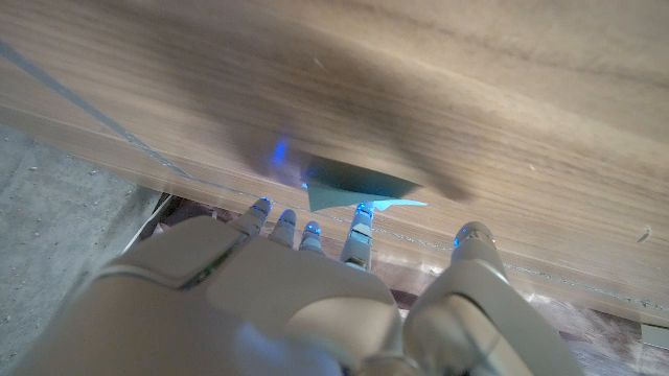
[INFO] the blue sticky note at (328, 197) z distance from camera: 16.0 cm.
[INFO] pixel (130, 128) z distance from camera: 18.3 cm.
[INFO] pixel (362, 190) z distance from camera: 18.2 cm.
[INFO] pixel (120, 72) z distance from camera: 11.2 cm.
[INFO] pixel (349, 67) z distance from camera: 7.5 cm.
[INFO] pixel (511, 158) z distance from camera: 9.9 cm.
